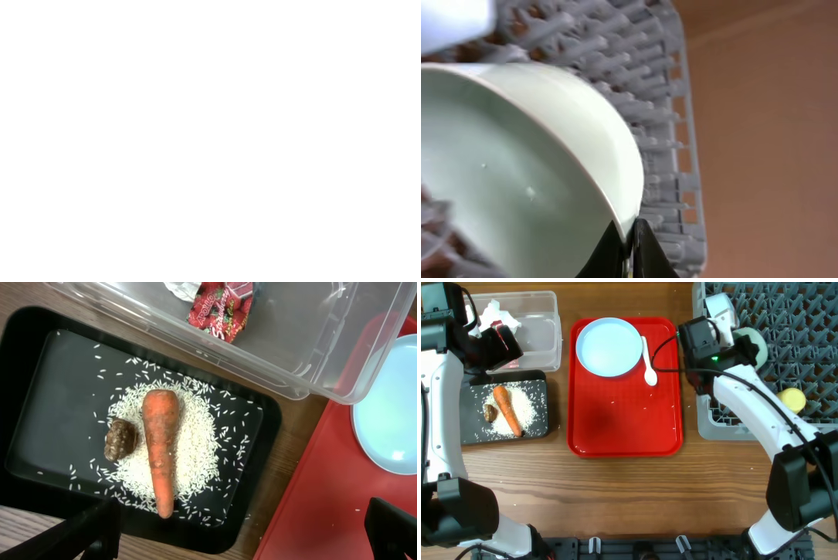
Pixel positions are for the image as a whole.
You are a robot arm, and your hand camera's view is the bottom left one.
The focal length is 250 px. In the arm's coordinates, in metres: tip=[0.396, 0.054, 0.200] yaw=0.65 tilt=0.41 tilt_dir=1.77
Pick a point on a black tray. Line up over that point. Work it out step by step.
Black tray: at (37, 374)
Going straight down, the gripper lands at: (212, 435)
Gap right in the picture ≈ -0.180 m
Gap up in the picture ≈ 0.068 m
Picture right, in the arm's axes = (cos(yaw), sin(yaw)) = (cos(0.65), sin(0.65)) = (0.796, 0.605)
Picture up, in the arm's axes = (-sin(yaw), cos(yaw)) = (-0.605, 0.796)
Move = gap right × picture right + gap up × picture up = -0.180 × (0.796, 0.605) + 0.068 × (-0.605, 0.796) = (-0.184, -0.055) m
Goal = tip + move = (0.396, 0.054) + (-0.184, -0.055) = (0.212, -0.001) m
Length of the move = √((-0.184)² + (-0.055)²) = 0.192 m
Already lined up (within 0.02 m)? 0.192 ≥ 0.02, so no
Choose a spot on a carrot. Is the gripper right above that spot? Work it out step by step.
Carrot: at (159, 449)
Going straight down, the gripper lands at: (212, 435)
Gap right in the picture ≈ -0.056 m
Gap up in the picture ≈ -0.010 m
Picture right, in the arm's axes = (cos(yaw), sin(yaw)) = (cos(0.65), sin(0.65)) = (0.796, 0.605)
Picture up, in the arm's axes = (-sin(yaw), cos(yaw)) = (-0.605, 0.796)
Move = gap right × picture right + gap up × picture up = -0.056 × (0.796, 0.605) + (-0.010) × (-0.605, 0.796) = (-0.039, -0.042) m
Goal = tip + move = (0.396, 0.054) + (-0.039, -0.042) = (0.357, 0.012) m
Length of the move = √((-0.039)² + (-0.042)²) = 0.057 m
Lined up (within 0.02 m)? 0.057 ≥ 0.02, so no
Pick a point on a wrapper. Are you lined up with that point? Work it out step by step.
Wrapper: at (218, 310)
Going straight down, the gripper lands at: (212, 435)
Gap right in the picture ≈ 0.006 m
Gap up in the picture ≈ 0.135 m
Picture right, in the arm's axes = (cos(yaw), sin(yaw)) = (cos(0.65), sin(0.65)) = (0.796, 0.605)
Picture up, in the arm's axes = (-sin(yaw), cos(yaw)) = (-0.605, 0.796)
Move = gap right × picture right + gap up × picture up = 0.006 × (0.796, 0.605) + 0.135 × (-0.605, 0.796) = (-0.077, 0.111) m
Goal = tip + move = (0.396, 0.054) + (-0.077, 0.111) = (0.319, 0.165) m
Length of the move = √((-0.077)² + 0.111²) = 0.135 m
Lined up (within 0.02 m)? 0.135 ≥ 0.02, so no
